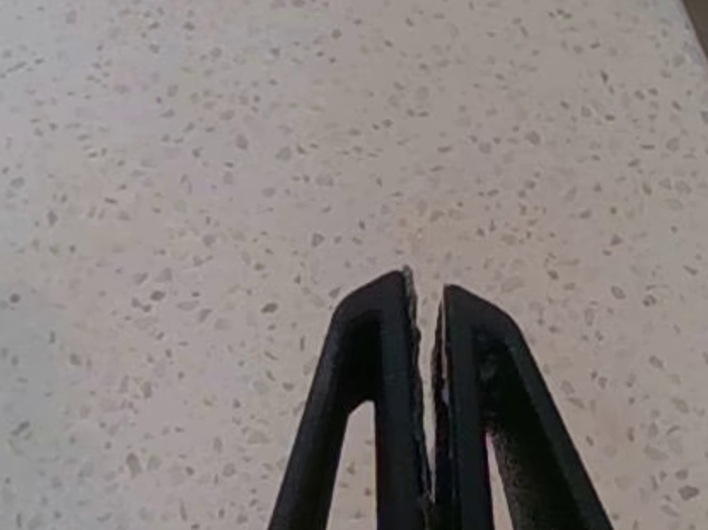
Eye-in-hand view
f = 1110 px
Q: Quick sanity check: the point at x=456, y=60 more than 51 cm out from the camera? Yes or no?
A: No.
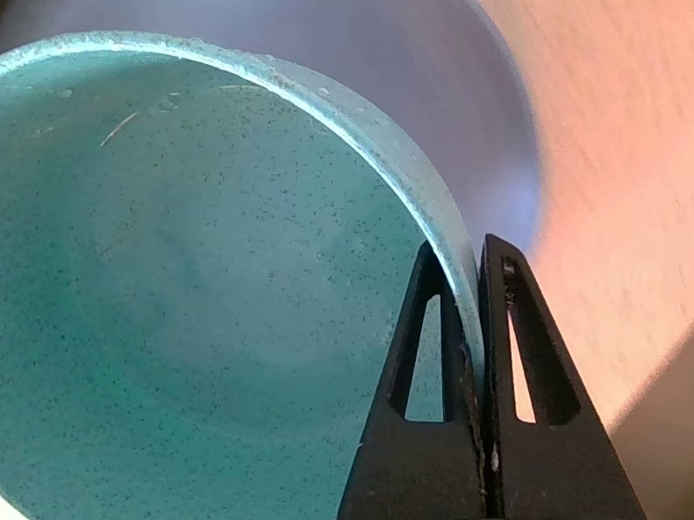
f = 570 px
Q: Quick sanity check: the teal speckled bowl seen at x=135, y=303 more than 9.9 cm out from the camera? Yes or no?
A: Yes.
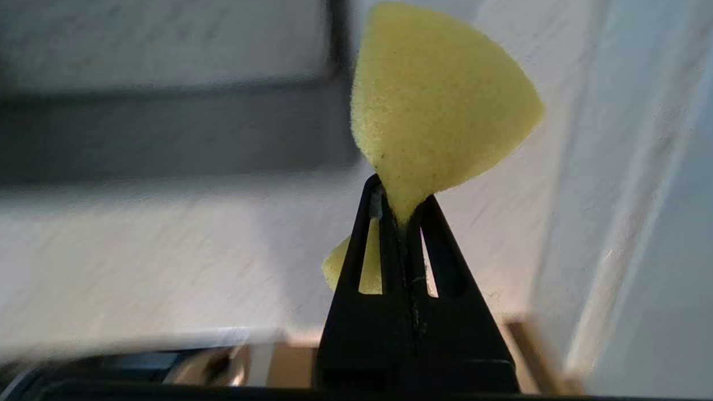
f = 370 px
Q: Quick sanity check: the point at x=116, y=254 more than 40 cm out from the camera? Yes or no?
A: No.
